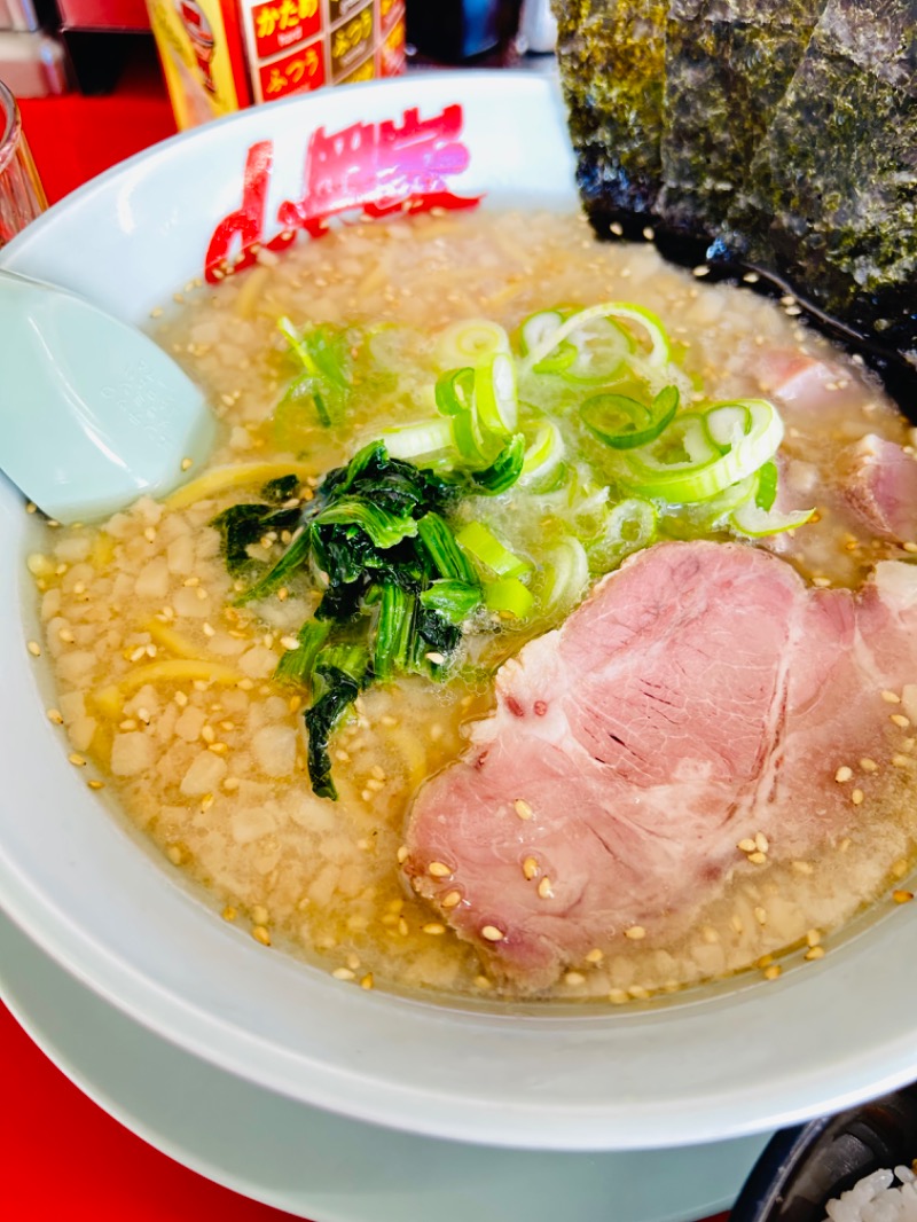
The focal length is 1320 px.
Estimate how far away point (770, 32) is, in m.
0.254
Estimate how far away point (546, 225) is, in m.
0.293
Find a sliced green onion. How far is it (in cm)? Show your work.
Location: (703, 456)
Opposite edges: (626, 482), (783, 427)
Span in pixels = √((783 − 626)² + (482 − 427)²) = 166 px
Actual span ≈ 3.0 cm
Distance = focal length × actual span ÷ span in pixels = 1320 × 3.0 ÷ 166 = 23.9 cm
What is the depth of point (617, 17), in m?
0.266
